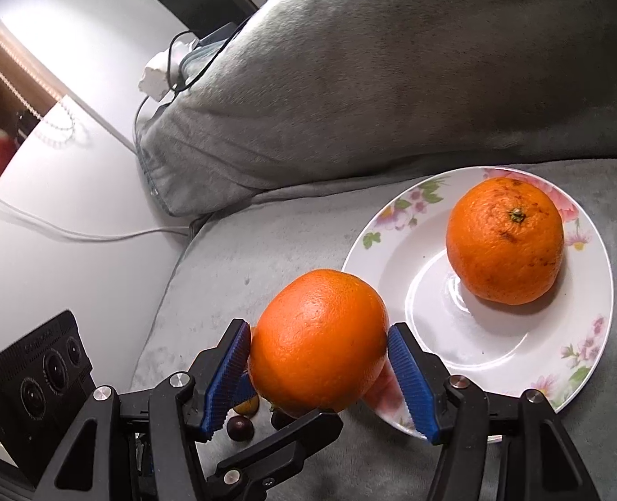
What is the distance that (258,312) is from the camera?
27.2 centimetres

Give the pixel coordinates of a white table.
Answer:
[44, 187]

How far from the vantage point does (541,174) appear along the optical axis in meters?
0.157

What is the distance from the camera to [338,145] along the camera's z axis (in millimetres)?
240

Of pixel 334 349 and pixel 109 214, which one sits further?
pixel 109 214

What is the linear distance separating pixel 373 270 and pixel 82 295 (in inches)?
17.28

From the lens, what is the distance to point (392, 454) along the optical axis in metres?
0.128

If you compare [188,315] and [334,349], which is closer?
[334,349]

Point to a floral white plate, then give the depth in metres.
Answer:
[540, 358], 0.099 metres

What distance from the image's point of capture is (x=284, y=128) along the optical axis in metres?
0.244

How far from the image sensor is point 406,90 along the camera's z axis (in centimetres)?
16.4

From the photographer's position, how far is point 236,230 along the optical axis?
1.284ft

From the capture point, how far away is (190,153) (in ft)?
1.158

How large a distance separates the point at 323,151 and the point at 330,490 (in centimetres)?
28.1

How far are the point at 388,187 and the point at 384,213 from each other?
0.070 metres

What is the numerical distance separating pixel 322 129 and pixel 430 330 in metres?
0.184

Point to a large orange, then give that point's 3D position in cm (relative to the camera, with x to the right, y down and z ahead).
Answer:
(319, 345), at (0.4, 3.6, 10.1)

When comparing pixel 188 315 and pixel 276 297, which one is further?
pixel 188 315

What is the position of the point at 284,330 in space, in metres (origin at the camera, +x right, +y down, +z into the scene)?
(-0.010, 0.032, 0.107)

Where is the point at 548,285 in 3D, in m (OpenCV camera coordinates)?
(0.123, 0.017, 0.102)
